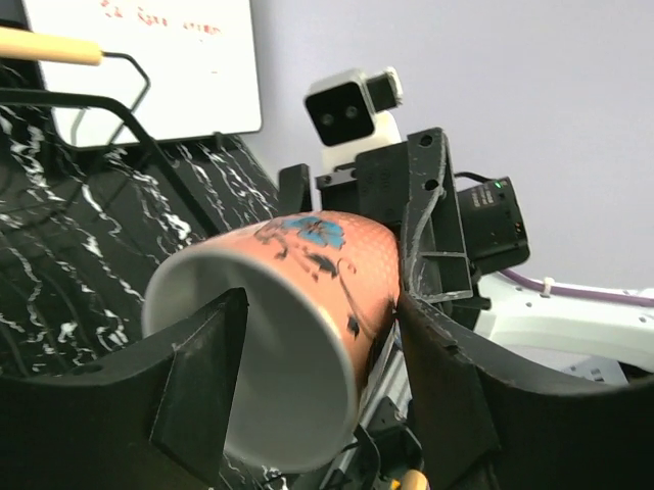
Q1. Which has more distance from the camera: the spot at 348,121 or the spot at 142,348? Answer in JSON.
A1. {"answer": "spot at 348,121"}

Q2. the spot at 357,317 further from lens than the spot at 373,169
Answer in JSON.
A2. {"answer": false}

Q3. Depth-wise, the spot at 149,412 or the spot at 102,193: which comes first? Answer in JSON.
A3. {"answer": "spot at 149,412"}

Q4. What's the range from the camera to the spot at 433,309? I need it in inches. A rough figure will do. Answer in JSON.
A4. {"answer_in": 5}

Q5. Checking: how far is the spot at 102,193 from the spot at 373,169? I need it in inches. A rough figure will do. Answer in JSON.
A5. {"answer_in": 15}

